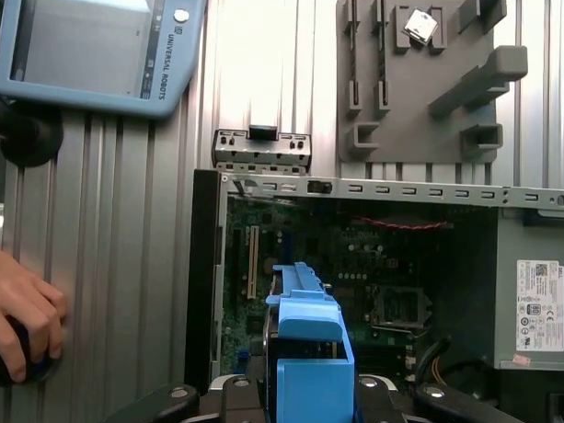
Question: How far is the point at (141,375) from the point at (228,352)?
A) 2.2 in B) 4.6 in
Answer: B

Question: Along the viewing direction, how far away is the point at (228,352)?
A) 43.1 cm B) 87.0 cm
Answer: A

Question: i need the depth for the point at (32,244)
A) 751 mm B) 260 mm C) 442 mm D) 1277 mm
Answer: C

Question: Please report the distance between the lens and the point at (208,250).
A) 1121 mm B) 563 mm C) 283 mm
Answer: C

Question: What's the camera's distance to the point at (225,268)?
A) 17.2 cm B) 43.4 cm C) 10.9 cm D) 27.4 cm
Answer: B

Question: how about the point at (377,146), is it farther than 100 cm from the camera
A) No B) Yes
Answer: A

